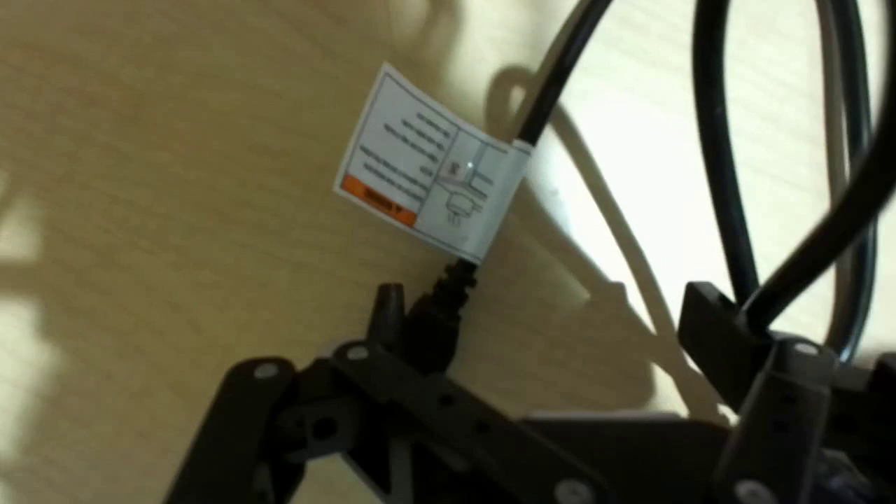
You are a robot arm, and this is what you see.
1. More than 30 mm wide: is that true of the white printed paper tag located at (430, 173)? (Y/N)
Y
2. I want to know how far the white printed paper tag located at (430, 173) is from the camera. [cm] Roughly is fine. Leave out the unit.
19
